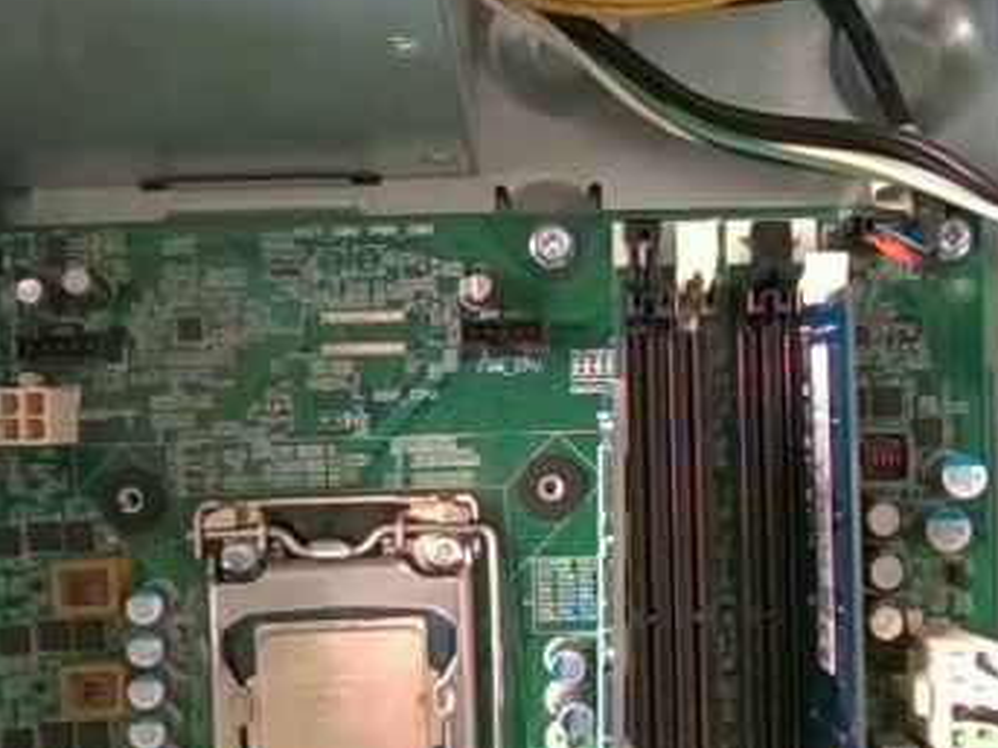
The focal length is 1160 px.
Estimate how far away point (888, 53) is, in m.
0.220
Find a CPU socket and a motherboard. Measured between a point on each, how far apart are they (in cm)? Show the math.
CPU socket: at (347, 644), depth: about 20.2 cm
Motherboard: at (173, 615), depth: about 20.4 cm
Difference across the image: about 3.2 cm
Depth difference = 20.4 - 20.2 = 0.2 cm
Total distance = sqrt(difference across the image^2 + depth difference^2) = sqrt(3.2^2 + 0.2^2) = 3.2 cm
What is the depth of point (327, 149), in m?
0.194
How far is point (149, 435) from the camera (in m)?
0.206
